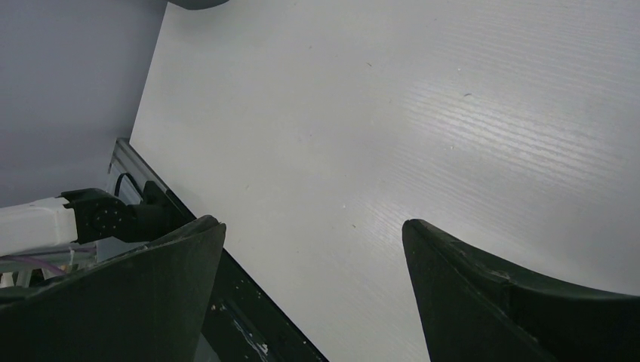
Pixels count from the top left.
> The point at (x=275, y=47) is how far from the camera (mm)? Digits only.
432
> Please report the distance between the lens and the point at (x=353, y=56). In mm, please. Digits only.
354
> Roughly how far is the point at (x=130, y=34) from the point at (x=474, y=259) in the actual scene (mm)? Digits only.
769
> What distance separates the point at (x=312, y=98) from the camera (mm)? Digits only.
387
> Where along the depth axis is the point at (x=474, y=259), counting from the camera (mm)? Digits only.
90
